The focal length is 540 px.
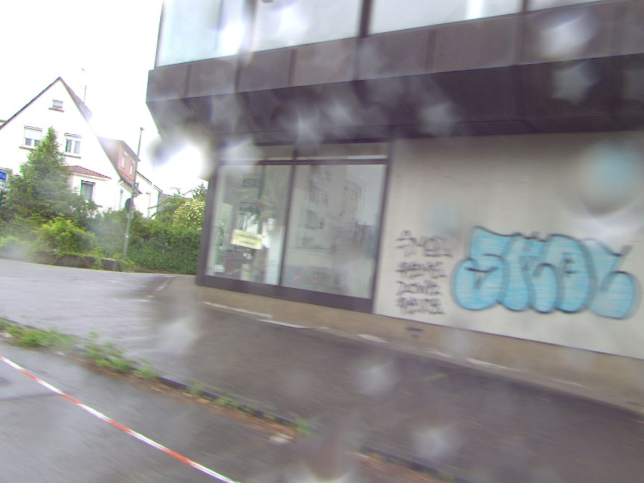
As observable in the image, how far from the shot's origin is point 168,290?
45.1 feet

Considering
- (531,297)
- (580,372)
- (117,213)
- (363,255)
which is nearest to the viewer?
(580,372)

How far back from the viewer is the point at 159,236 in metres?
36.2

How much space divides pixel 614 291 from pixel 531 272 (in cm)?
117

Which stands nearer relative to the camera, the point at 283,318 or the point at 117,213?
the point at 283,318

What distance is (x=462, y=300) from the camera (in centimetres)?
816

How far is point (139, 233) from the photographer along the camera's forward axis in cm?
3603

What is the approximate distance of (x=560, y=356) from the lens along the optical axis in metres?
7.18

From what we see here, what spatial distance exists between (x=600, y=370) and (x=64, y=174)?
122ft

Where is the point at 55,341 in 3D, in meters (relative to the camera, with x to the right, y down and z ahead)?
(-3.23, 1.19, 7.05)

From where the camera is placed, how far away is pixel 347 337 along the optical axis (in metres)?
9.23

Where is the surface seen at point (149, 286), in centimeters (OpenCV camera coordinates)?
(-429, 111, 1428)

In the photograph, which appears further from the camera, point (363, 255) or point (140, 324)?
point (363, 255)

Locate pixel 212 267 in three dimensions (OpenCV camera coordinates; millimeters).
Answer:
(-2314, 546, 11990)

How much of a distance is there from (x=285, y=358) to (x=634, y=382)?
462 cm

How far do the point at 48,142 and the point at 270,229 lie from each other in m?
29.7

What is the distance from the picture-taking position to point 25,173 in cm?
3570

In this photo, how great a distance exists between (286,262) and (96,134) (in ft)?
107

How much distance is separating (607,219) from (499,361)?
8.17ft

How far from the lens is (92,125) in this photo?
135 ft

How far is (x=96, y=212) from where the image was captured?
126 ft

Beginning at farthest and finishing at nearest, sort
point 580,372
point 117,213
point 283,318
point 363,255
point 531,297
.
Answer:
point 117,213
point 363,255
point 283,318
point 531,297
point 580,372

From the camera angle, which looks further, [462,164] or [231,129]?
[231,129]
